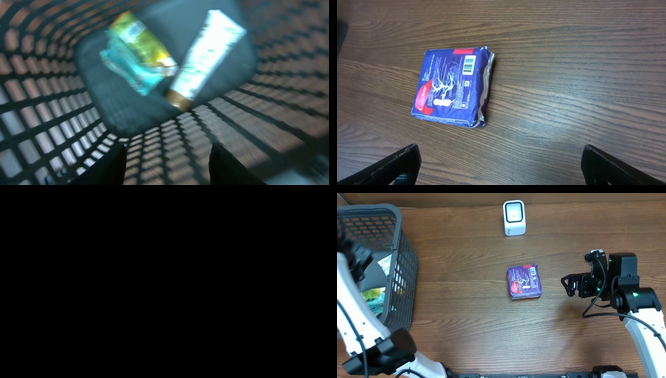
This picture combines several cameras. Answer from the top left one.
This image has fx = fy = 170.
The white tube at [206, 51] lies to the gripper's right.
To center the yellow-and-teal pouch at [136, 51] on the tool axis, the gripper moves 5.0 cm left and 0.8 cm up.
